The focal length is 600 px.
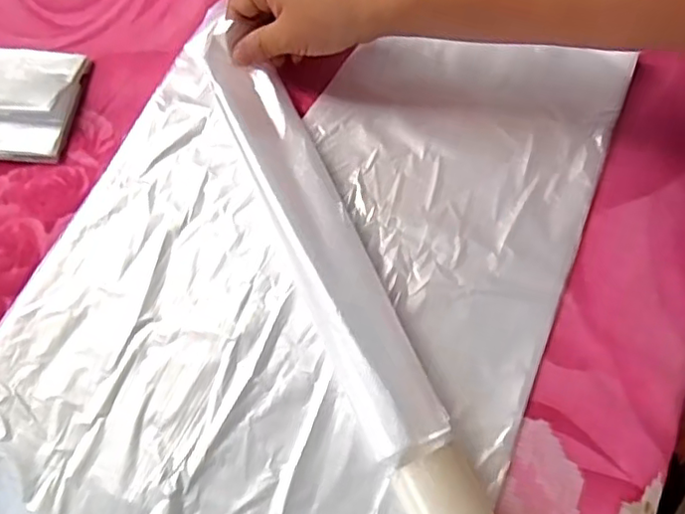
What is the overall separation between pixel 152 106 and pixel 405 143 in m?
0.177

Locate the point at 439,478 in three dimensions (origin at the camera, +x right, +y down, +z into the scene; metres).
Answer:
(0.048, 0.109, 0.295)

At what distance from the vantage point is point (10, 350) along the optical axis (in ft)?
1.200

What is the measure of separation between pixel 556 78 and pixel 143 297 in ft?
1.016

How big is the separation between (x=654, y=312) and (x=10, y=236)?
40.7 centimetres

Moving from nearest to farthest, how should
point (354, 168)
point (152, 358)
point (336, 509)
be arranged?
point (336, 509) < point (152, 358) < point (354, 168)

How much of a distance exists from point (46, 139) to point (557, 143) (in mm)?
345

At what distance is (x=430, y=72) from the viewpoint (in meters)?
0.424

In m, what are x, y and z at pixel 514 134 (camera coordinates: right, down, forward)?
(0.115, -0.082, 0.398)

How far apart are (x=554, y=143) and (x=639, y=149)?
0.186 ft

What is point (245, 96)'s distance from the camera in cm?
39.8

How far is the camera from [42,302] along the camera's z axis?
0.377m

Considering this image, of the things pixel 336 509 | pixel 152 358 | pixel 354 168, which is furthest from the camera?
pixel 354 168

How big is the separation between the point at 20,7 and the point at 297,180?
0.931ft

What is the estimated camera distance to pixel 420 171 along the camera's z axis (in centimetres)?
39.3

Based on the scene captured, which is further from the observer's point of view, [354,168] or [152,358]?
[354,168]

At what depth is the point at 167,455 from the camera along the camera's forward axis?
13.38 inches

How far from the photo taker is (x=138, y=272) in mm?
381

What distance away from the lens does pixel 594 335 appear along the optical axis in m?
0.347

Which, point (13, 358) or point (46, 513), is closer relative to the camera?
point (46, 513)

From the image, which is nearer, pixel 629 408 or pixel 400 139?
pixel 629 408

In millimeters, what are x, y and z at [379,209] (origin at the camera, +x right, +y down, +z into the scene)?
(24, -31, 386)

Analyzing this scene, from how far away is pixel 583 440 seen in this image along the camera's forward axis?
0.329m
